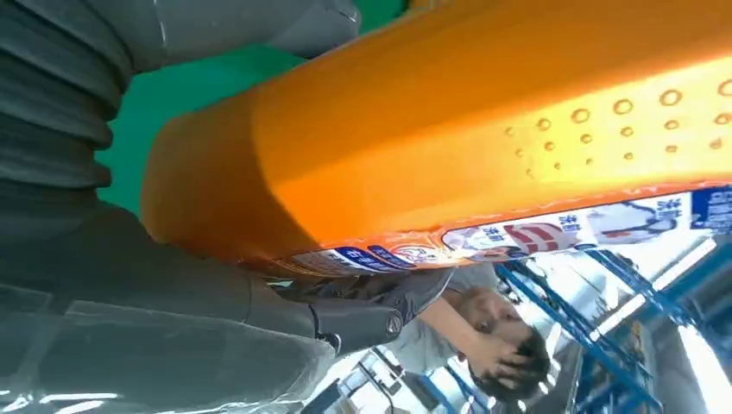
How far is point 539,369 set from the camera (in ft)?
2.48

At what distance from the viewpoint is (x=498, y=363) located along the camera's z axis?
2.552 ft

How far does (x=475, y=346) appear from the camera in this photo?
0.80 m

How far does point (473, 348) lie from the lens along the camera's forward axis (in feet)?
2.63
